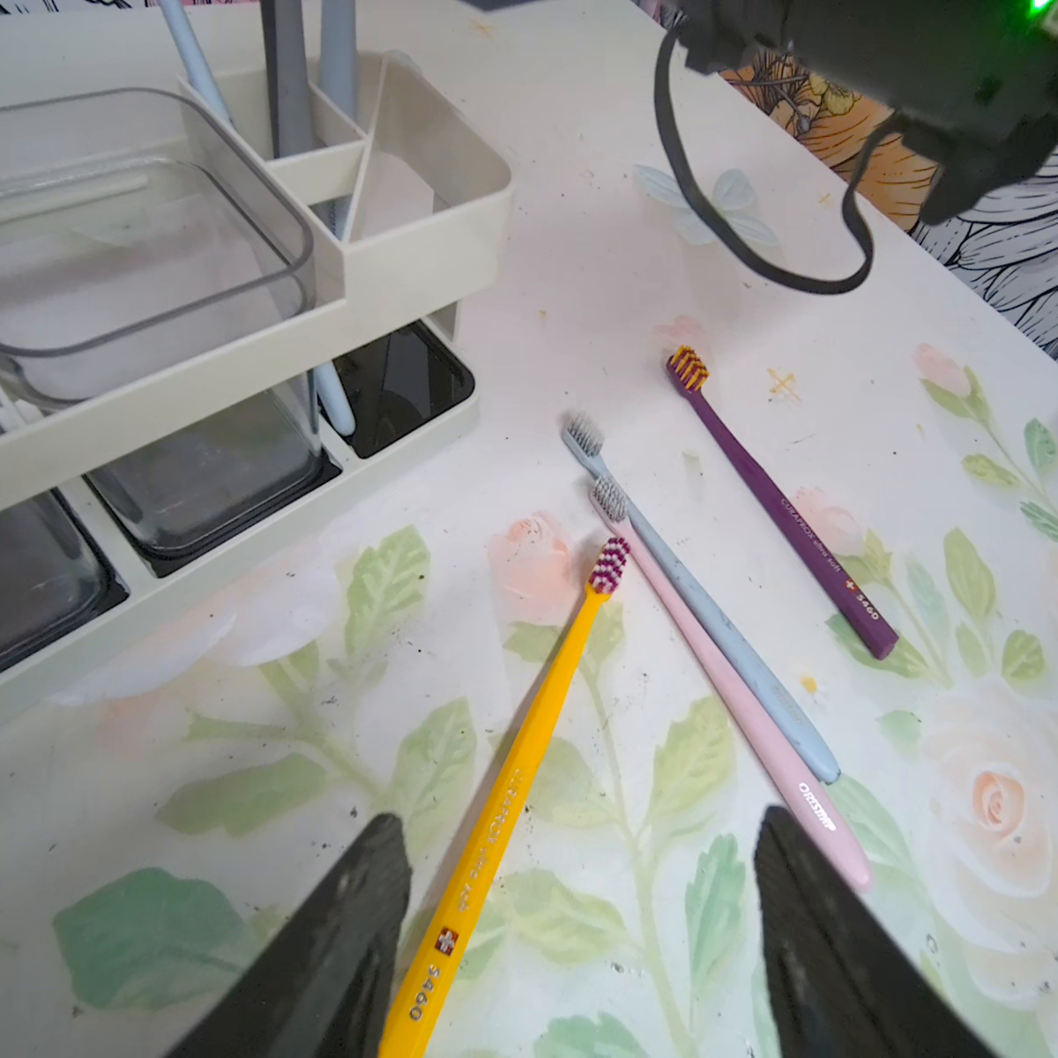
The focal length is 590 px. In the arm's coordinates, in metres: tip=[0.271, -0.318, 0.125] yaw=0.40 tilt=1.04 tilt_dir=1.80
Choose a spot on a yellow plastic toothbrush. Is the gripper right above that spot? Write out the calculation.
Yellow plastic toothbrush: at (431, 975)
Going straight down, the gripper lands at: (491, 873)
Error right in the picture ≈ -0.016 m
Error up in the picture ≈ -0.025 m
Picture right, in the arm's axes = (cos(yaw), sin(yaw)) = (cos(0.40), sin(0.40)) = (0.921, 0.389)
Picture up, in the arm's axes = (-sin(yaw), cos(yaw)) = (-0.389, 0.921)
Move = error right · picture right + error up · picture up = -0.016 · (0.921, 0.389) + (-0.025) · (-0.389, 0.921) = (-0.005, -0.029) m
New position = tip + move = (0.271, -0.318) + (-0.005, -0.029) = (0.266, -0.347) m
Length of the move = √((-0.005)² + (-0.029)²) = 0.029 m
Lined up (within 0.02 m)? 0.029 ≥ 0.02, so no
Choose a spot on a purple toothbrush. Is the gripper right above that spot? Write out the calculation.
Purple toothbrush: at (684, 365)
Going straight down, the gripper lands at: (491, 873)
Error right in the picture ≈ 0.088 m
Error up in the picture ≈ 0.227 m
Picture right, in the arm's axes = (cos(yaw), sin(yaw)) = (cos(0.40), sin(0.40)) = (0.921, 0.389)
Picture up, in the arm's axes = (-sin(yaw), cos(yaw)) = (-0.389, 0.921)
Move = error right · picture right + error up · picture up = 0.088 · (0.921, 0.389) + 0.227 · (-0.389, 0.921) = (-0.007, 0.243) m
New position = tip + move = (0.271, -0.318) + (-0.007, 0.243) = (0.264, -0.075) m
Length of the move = √((-0.007)² + 0.243²) = 0.243 m
Lined up (within 0.02 m)? 0.243 ≥ 0.02, so no
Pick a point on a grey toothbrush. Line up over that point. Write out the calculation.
Grey toothbrush: at (584, 443)
Going straight down, the gripper lands at: (491, 873)
Error right in the picture ≈ 0.033 m
Error up in the picture ≈ 0.171 m
Picture right, in the arm's axes = (cos(yaw), sin(yaw)) = (cos(0.40), sin(0.40)) = (0.921, 0.389)
Picture up, in the arm's axes = (-sin(yaw), cos(yaw)) = (-0.389, 0.921)
Move = error right · picture right + error up · picture up = 0.033 · (0.921, 0.389) + 0.171 · (-0.389, 0.921) = (-0.036, 0.170) m
New position = tip + move = (0.271, -0.318) + (-0.036, 0.170) = (0.235, -0.148) m
Length of the move = √((-0.036)² + 0.170²) = 0.174 m
Already lined up (within 0.02 m)? 0.174 ≥ 0.02, so no
